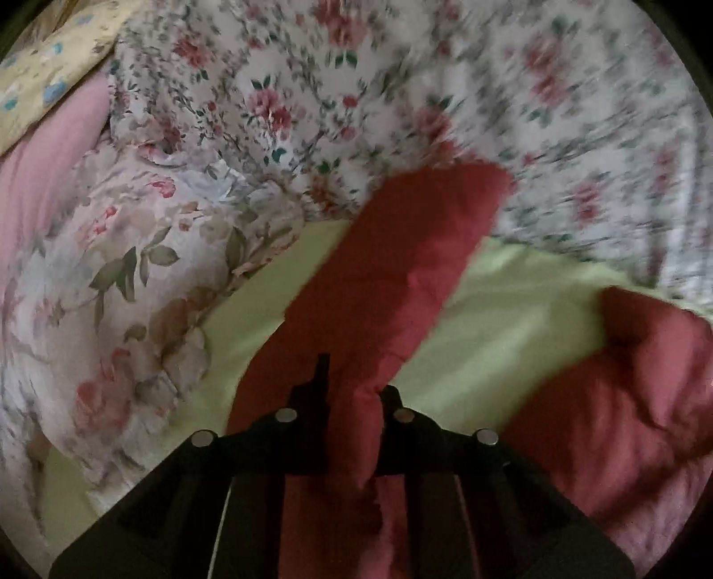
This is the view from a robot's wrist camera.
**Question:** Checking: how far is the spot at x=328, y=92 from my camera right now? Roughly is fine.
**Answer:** From the viewpoint of this photo, the spot at x=328, y=92 is 18 cm away.

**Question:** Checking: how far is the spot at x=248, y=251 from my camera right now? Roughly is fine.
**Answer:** From the viewpoint of this photo, the spot at x=248, y=251 is 25 cm away.

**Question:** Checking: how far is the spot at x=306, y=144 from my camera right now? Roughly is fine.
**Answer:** From the viewpoint of this photo, the spot at x=306, y=144 is 23 cm away.

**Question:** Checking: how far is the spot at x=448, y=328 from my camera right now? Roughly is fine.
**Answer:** From the viewpoint of this photo, the spot at x=448, y=328 is 20 cm away.

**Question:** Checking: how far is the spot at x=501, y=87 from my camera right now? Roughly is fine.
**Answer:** From the viewpoint of this photo, the spot at x=501, y=87 is 13 cm away.

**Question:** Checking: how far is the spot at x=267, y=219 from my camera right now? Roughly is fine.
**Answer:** From the viewpoint of this photo, the spot at x=267, y=219 is 27 cm away.

